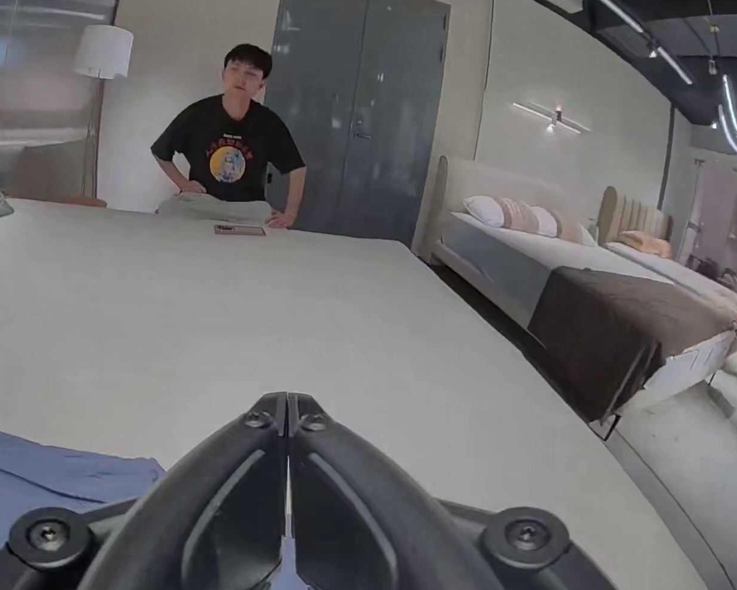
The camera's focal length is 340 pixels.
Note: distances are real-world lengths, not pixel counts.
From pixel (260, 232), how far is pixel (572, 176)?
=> Approx. 3.58 m.
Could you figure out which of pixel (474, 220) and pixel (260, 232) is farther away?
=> Pixel (474, 220).
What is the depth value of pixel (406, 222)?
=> Approx. 2.99 m.
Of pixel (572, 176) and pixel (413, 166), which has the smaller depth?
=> Pixel (413, 166).
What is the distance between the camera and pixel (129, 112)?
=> Approx. 1.89 m.
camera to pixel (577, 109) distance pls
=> Approx. 2.94 m.
